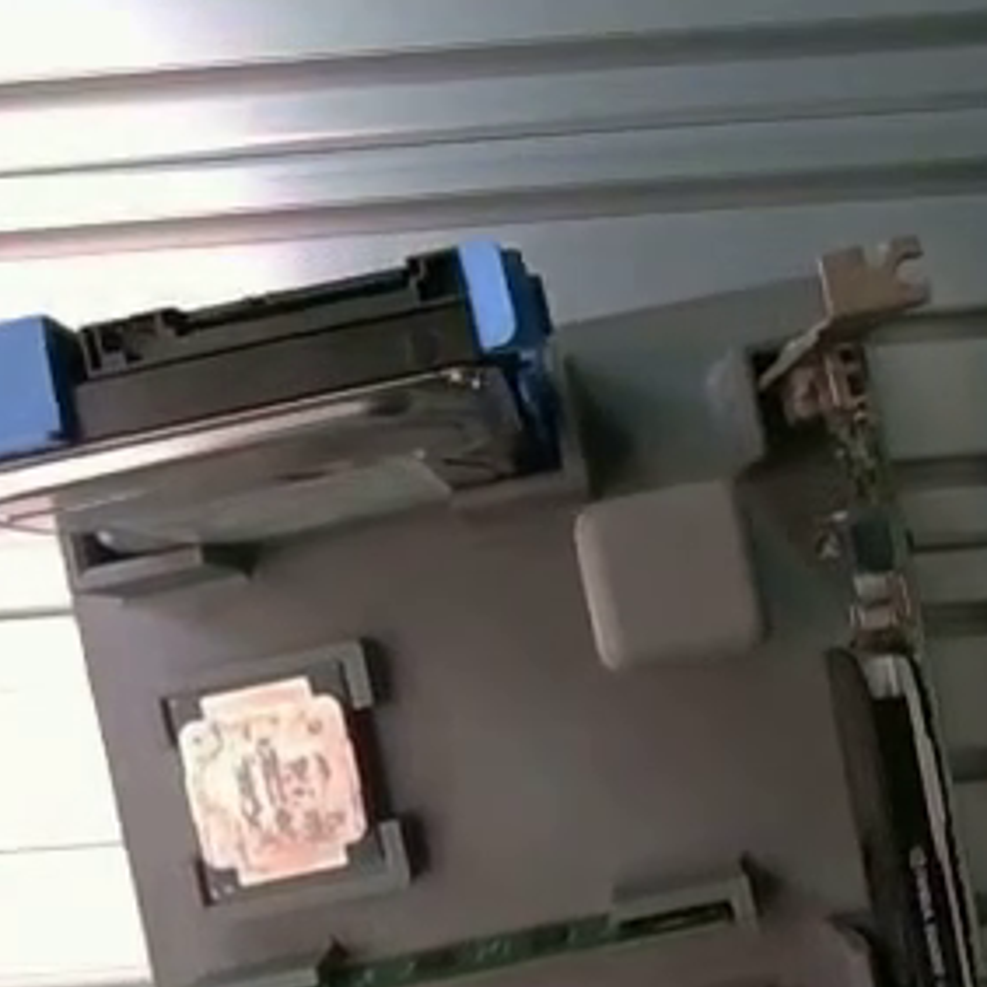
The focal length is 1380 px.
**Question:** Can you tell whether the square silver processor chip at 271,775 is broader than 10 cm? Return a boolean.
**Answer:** False

